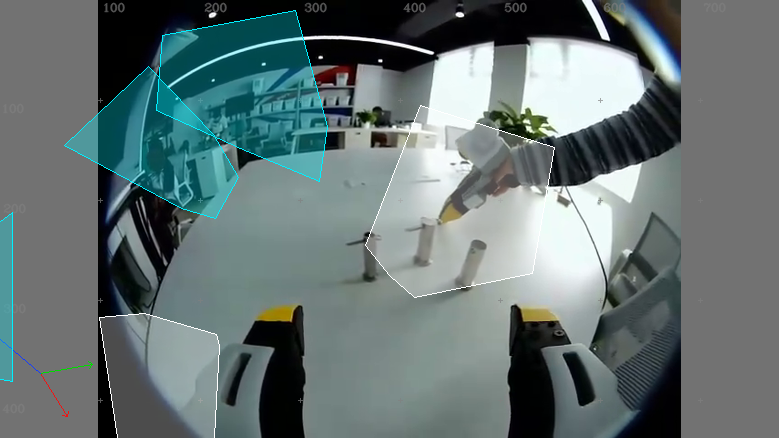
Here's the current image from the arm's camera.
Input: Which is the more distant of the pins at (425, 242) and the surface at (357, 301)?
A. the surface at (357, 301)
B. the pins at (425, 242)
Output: B
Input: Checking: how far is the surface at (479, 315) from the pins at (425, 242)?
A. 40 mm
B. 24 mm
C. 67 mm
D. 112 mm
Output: D
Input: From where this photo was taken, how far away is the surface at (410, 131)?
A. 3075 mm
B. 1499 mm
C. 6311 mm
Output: A
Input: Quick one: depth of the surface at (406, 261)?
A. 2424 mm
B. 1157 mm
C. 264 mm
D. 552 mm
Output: C
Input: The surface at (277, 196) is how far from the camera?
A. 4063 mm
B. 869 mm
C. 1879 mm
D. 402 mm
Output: D
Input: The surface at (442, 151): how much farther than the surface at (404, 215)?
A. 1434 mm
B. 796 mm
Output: B
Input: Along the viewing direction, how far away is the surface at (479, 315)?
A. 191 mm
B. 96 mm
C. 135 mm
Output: A
